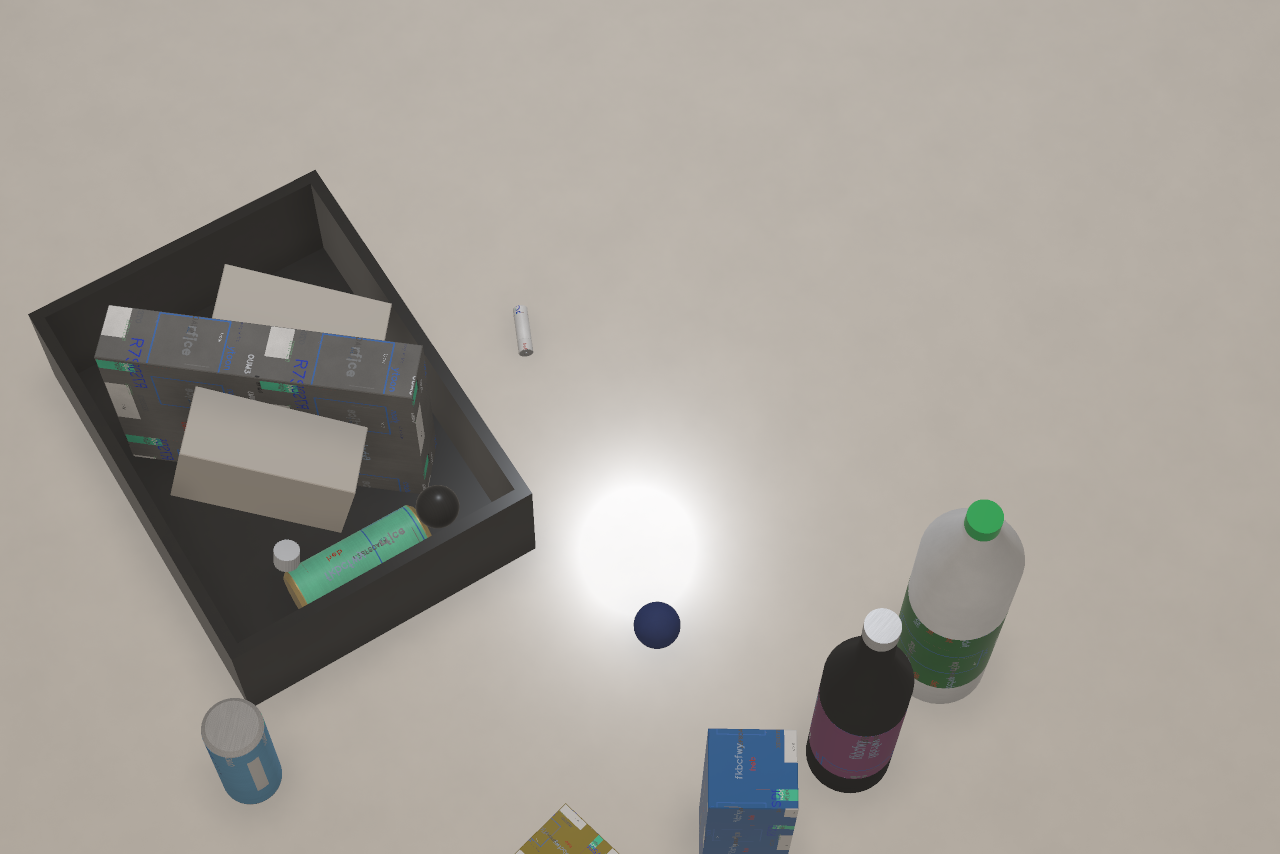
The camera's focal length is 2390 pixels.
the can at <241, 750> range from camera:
2.00 metres.
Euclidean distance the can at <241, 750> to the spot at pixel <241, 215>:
0.53 metres.
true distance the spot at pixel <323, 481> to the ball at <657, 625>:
0.33 metres.
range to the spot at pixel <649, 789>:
2.13 metres.
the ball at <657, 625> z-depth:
2.15 metres.
